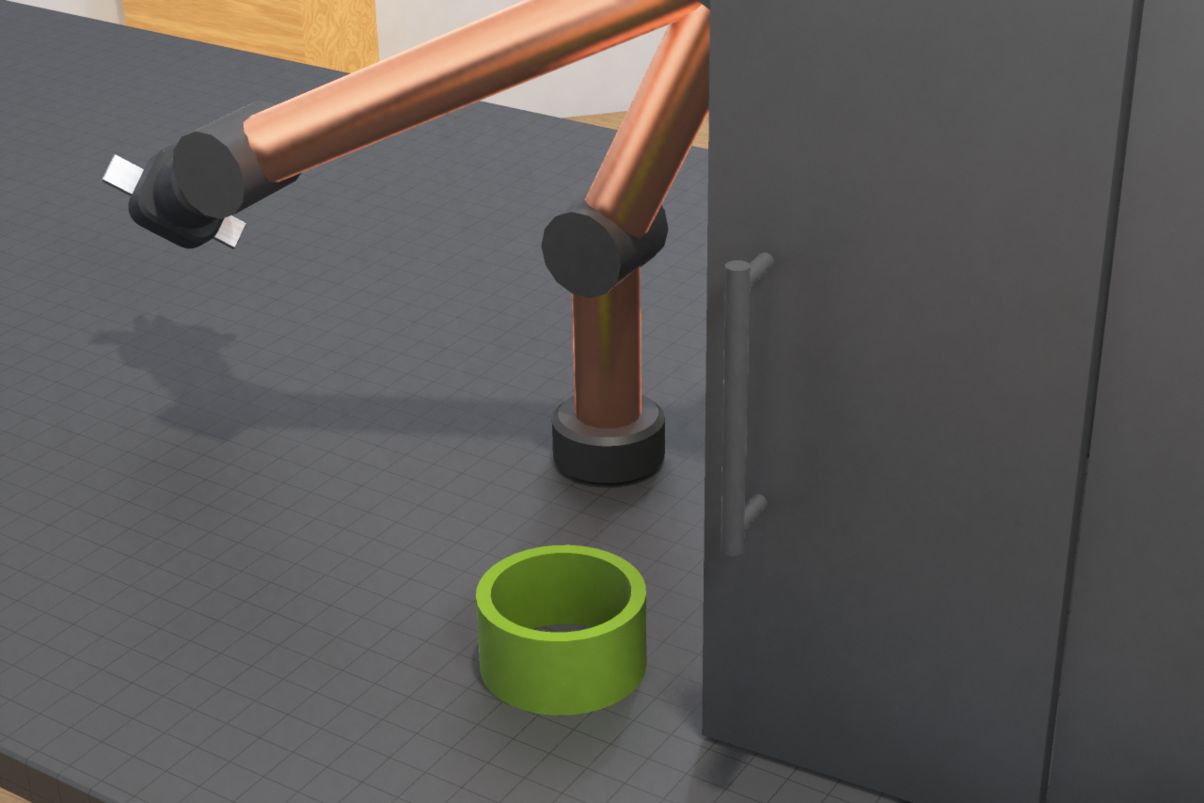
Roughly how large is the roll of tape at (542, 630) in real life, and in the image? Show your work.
True span: about 8.9 cm
Endpoints: (478, 630), (645, 630)
Span in the image = 645 - 478 = 167 px
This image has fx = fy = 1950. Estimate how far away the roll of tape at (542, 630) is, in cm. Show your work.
Depth = focal length * true span / span in the image = 1950 * 8.9 / 167 = 103.9 cm
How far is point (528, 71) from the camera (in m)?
1.108
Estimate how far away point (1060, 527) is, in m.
0.857
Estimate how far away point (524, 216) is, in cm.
162.3
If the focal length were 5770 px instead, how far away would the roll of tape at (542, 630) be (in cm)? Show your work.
Depth = focal length * true span / span in the image = 5770 * 8.9 / 167 = 307.5 cm
